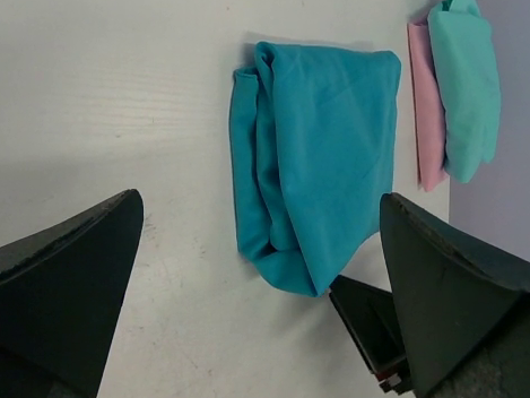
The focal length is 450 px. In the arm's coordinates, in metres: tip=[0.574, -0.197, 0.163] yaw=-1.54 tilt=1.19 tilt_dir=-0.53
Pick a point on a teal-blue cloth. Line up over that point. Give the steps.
Teal-blue cloth: at (313, 115)
Going straight down, the gripper lands at: (58, 182)
Offset right in the image ≈ 0.179 m
Offset up in the image ≈ 0.048 m
Image right, in the arm's axes = (cos(yaw), sin(yaw)) = (cos(-1.54), sin(-1.54)) = (0.031, -1.000)
Image up, in the arm's axes = (-sin(yaw), cos(yaw)) = (1.000, 0.031)
Move = offset right * image right + offset up * image up = 0.179 * (0.031, -1.000) + 0.048 * (1.000, 0.031) = (0.054, -0.178) m
Goal = tip + move = (0.574, -0.197) + (0.054, -0.178) = (0.628, -0.375) m
Length of the move = sqrt(0.054^2 + (-0.178)^2) = 0.186 m
Lined up to begin with (within 0.02 m)? 0.186 >= 0.02, so no
